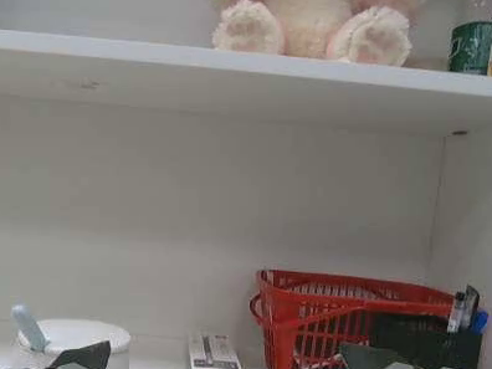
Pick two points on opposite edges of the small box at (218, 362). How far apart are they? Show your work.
Actual size ≈ 5.9 cm
Edge pixels: (190, 362), (240, 362)
Apparent size = 240 - 190 = 50 px
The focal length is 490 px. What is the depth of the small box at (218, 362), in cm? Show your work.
Distance from the camera = focal length × actual size / apparent size = 490 × 5.9 / 50 = 57.8 cm
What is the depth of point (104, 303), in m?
0.710
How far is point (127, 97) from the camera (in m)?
0.622
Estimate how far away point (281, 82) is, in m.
0.479
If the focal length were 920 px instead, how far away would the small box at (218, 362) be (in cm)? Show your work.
Distance from the camera = focal length × actual size / apparent size = 920 × 5.9 / 50 = 108.6 cm
